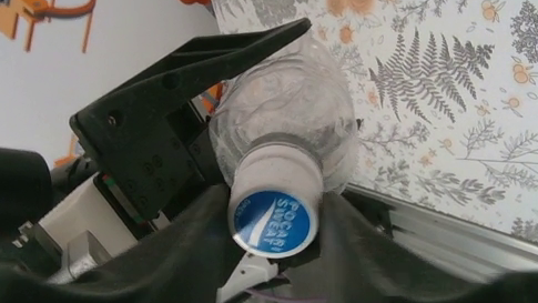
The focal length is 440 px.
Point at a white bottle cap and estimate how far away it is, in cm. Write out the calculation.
Location: (278, 185)
Opposite edges: (267, 256), (283, 144)
Apparent size = sqrt((283 - 267)**2 + (256 - 144)**2) = 113 px
Actual size ~ 3.7 cm
Distance = focal length * actual size / apparent size = 440 * 3.7 / 113 = 14.4 cm
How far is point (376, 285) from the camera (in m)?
0.066
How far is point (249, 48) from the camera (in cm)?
21.9
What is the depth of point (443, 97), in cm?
43.7
